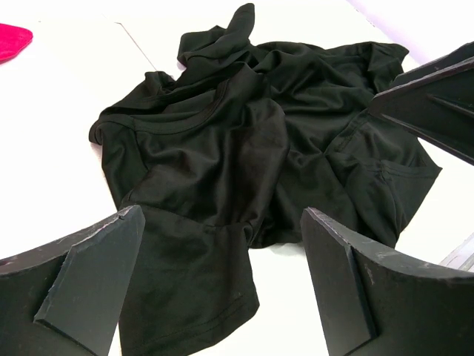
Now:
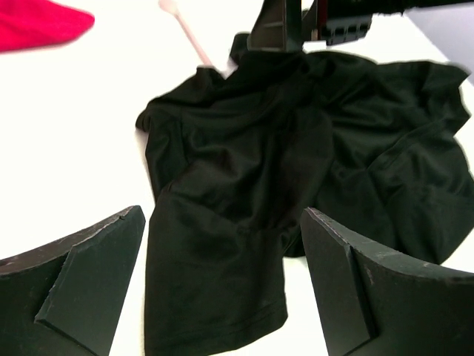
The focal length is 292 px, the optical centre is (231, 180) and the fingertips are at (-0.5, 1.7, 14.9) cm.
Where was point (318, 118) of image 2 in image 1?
[271, 109]
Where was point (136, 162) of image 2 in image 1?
[94, 175]
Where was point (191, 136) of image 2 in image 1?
[147, 143]
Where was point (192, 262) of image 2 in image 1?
[161, 268]
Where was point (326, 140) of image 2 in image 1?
[280, 130]
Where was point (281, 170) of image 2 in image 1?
[239, 165]
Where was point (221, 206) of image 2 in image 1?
[183, 208]
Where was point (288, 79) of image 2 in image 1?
[237, 75]
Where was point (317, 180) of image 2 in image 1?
[274, 170]
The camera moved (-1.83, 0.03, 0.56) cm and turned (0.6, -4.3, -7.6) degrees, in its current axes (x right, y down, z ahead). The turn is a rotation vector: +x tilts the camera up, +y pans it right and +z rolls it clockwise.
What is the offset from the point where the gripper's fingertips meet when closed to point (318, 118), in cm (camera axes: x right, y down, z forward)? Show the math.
Same point in image 1: (271, 109)
Lens distortion: small
Corrected for the turn = (271, 109) rotated by (-0.6, 4.3, 7.6) degrees = (302, 119)
Shift in x = 302 - 318 = -16 px
Pixels from centre = 302 - 231 = 71 px
Depth = (focal length * move right - pixels from centre * move ahead) / shift = (292 * (-1.83) - 71 * 0.56) / (-16) = (-534.36 - 39.76) / (-16) = -574.12 / (-16) = 35.9 cm
Right of the camera = (x - centre x) * depth / focal length = (318 - 231) * 35.9 / 292 = 10.7 cm
Down from the camera = (y - centre y) * depth / focal length = (118 - 180) * 35.9 / 292 = -7.6 cm
From the fingertips = (right, down, depth) - fingertips = (10.7, -7.6, 35.9) - (-0.5, 1.7, 14.9) = (11.2, -9.3, 21.0) cm
Would closing now pinch that exact spot? no
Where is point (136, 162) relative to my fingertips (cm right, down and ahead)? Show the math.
Same point in image 1: (94, 175)
Lens distortion: small
Corrected for the turn = (94, 175) rotated by (-0.6, 4.3, 7.6) degrees = (121, 162)
Shift in x = 121 - 136 = -15 px
Pixels from centre = 121 - 231 = -110 px
Depth = (focal length * move right - pixels from centre * move ahead) / shift = (292 * (-1.83) - (-110) * 0.56) / (-15) = (-534.36 - (-61.6)) / (-15) = -472.76 / (-15) = 31.5 cm
Right of the camera = (x - centre x) * depth / focal length = (136 - 231) * 31.5 / 292 = -10.2 cm
Down from the camera = (y - centre y) * depth / focal length = (162 - 180) * 31.5 / 292 = -1.9 cm
From the fingertips = (right, down, depth) - fingertips = (-10.2, -1.9, 31.5) - (-0.5, 1.7, 14.9) = (-9.7, -3.6, 16.6) cm
Would closing now pinch that exact spot? no
